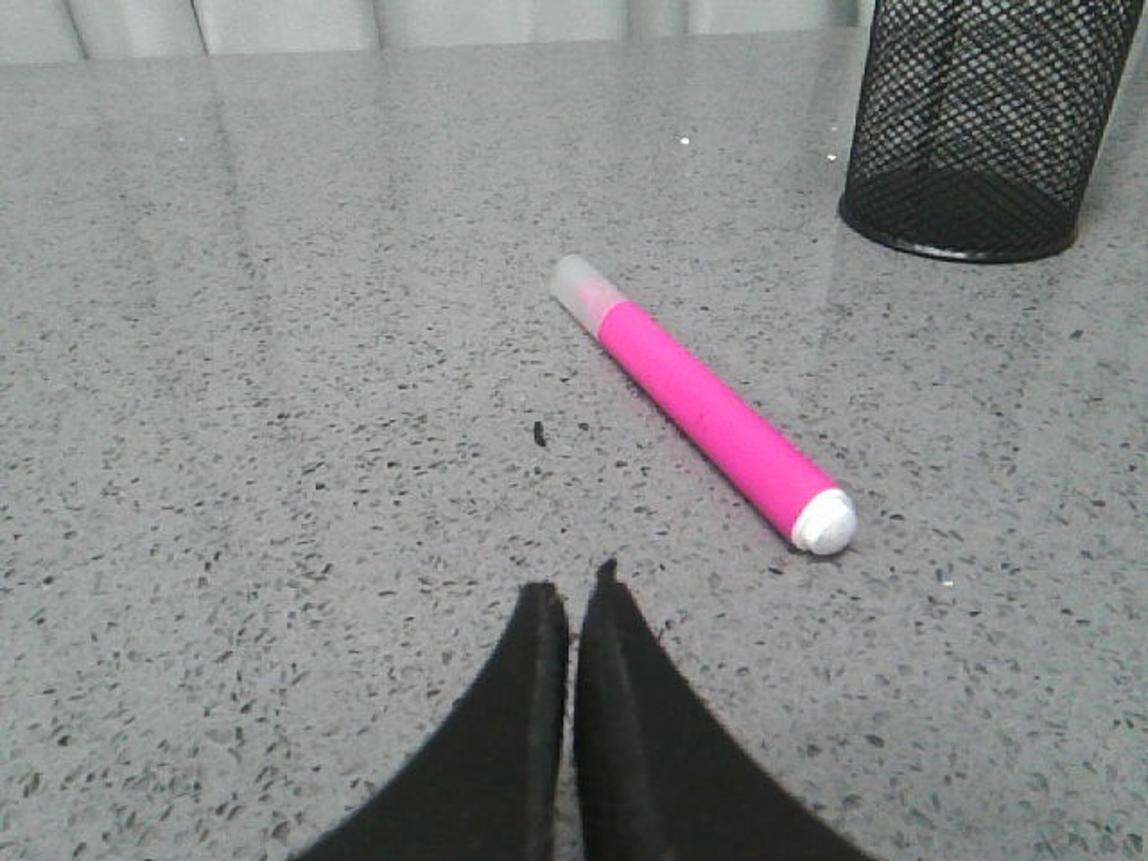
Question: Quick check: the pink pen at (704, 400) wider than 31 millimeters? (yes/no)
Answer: No.

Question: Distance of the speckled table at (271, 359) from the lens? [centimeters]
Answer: The depth is 25.8 centimeters.

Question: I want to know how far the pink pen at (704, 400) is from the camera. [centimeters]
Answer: Close to 21.5 centimeters.

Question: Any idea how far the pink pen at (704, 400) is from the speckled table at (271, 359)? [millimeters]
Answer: Around 128 millimeters.

